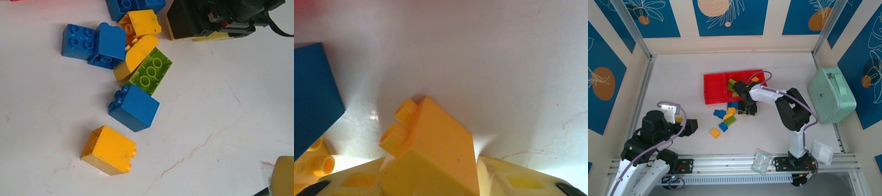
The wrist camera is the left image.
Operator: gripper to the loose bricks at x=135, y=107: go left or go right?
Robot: right
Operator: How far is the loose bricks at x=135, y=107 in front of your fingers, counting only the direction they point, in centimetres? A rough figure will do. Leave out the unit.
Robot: 19
